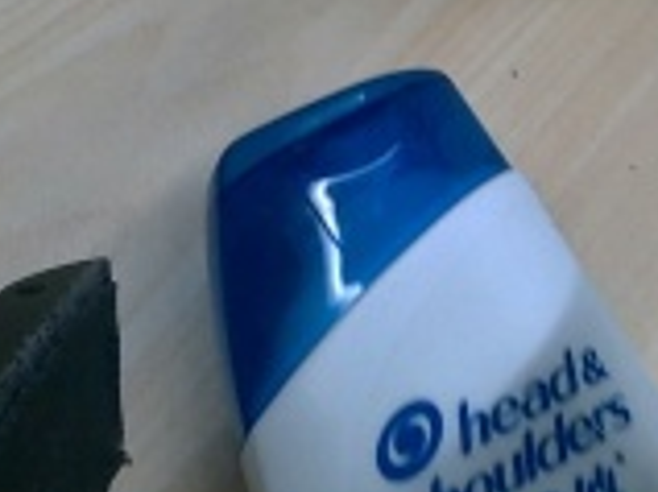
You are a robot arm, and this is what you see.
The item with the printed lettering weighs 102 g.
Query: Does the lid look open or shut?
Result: Shut
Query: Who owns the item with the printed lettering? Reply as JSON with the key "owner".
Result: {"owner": "can't tell from the photo"}
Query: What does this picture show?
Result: A white Head & Shoulders bottle with a blue cap lies on a pale wood-grain surface, with a dark object at the left edge.
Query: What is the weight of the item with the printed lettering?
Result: 102 g
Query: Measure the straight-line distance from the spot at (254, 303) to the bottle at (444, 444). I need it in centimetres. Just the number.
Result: 3.0
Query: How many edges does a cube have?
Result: A cube has 12 edges.
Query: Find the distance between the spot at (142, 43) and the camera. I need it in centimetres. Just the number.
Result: 16.1
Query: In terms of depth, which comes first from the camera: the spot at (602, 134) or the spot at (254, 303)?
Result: spot at (254, 303)
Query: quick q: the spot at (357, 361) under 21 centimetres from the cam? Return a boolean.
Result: True
